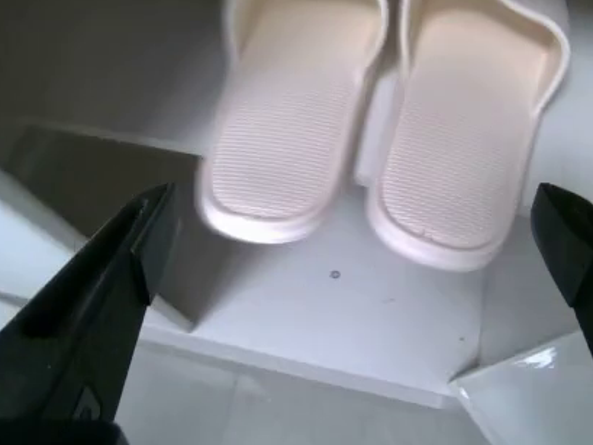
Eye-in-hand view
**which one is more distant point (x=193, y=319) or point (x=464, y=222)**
Point (x=193, y=319).

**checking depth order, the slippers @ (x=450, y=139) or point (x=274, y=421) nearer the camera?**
The slippers @ (x=450, y=139).

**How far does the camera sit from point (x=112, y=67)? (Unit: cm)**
28.4 centimeters.

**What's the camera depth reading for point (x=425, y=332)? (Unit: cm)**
41.6 centimeters.

